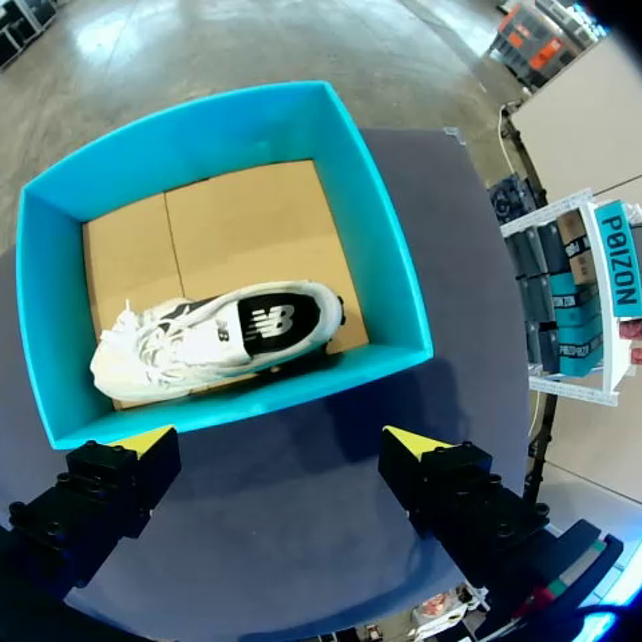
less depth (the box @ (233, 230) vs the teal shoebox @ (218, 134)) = the teal shoebox
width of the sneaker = 7.0 centimetres
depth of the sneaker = 24.2 centimetres
